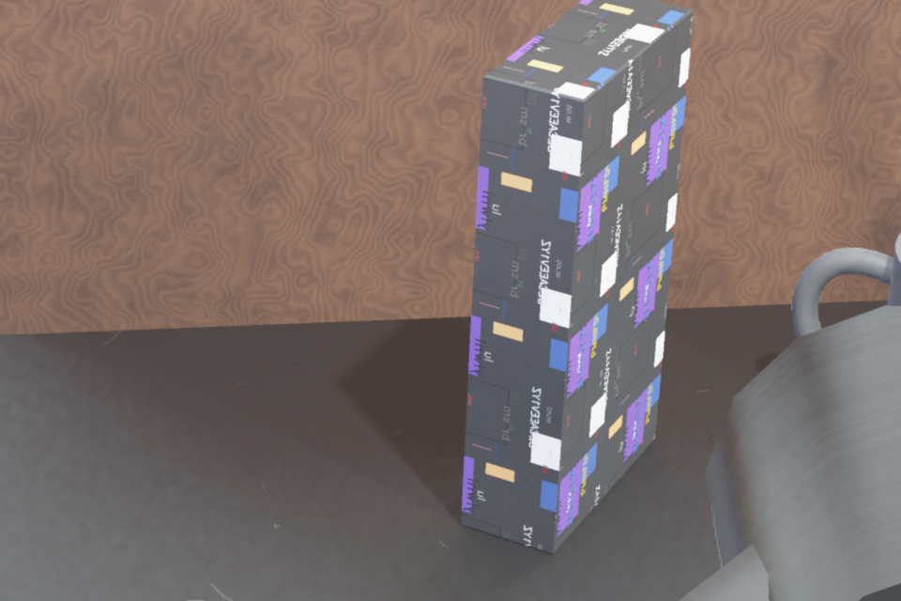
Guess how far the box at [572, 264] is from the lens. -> 88.7 cm
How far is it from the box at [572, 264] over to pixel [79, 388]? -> 23.6 cm
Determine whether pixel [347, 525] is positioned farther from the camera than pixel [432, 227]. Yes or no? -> No
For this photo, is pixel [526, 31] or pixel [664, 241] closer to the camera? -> Pixel [664, 241]
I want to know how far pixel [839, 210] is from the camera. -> 120.4 cm
